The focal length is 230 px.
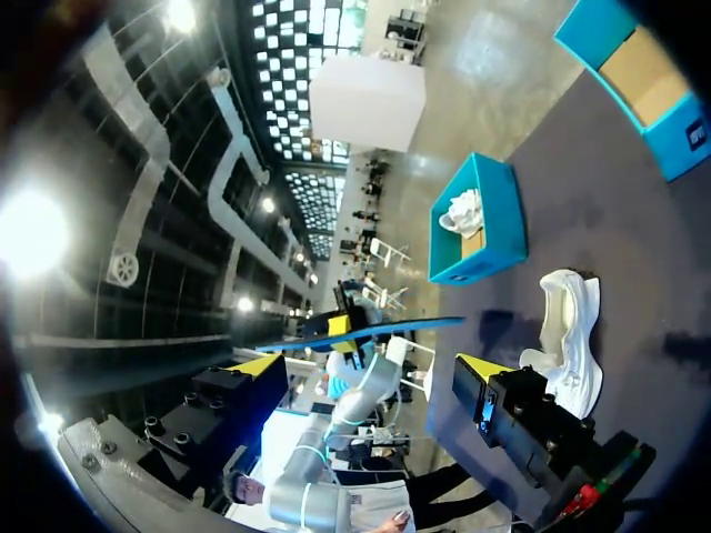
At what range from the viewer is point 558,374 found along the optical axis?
0.243 metres

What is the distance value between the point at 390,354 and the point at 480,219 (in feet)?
4.911

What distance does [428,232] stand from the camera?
3.703 meters

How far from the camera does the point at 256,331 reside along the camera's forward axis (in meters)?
7.162

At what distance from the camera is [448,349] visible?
870mm

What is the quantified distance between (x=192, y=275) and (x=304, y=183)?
4.856 metres

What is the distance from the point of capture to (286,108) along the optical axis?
523.6 centimetres

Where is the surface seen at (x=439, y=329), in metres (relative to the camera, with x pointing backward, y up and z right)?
(-0.998, -0.252, 0.305)

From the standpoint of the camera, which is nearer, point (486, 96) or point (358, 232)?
point (486, 96)

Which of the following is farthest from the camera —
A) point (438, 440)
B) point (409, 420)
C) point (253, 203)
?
point (253, 203)

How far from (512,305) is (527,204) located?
0.888ft

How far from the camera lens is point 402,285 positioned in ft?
16.073

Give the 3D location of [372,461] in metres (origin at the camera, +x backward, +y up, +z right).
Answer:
(-2.727, -2.884, 0.023)

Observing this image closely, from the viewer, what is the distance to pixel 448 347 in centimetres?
87.2

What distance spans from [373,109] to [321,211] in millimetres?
4221

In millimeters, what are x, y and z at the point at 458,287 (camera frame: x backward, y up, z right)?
(-875, -55, 342)

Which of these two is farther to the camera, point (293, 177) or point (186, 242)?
point (293, 177)

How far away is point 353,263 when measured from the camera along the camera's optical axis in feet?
25.472

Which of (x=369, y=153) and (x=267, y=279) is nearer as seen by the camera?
(x=369, y=153)

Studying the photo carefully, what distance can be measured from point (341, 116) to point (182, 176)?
162.76 inches

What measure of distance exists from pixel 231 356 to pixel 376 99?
8.338 meters

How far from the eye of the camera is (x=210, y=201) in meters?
4.841

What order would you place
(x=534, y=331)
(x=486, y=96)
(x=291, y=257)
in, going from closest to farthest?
(x=534, y=331) < (x=486, y=96) < (x=291, y=257)
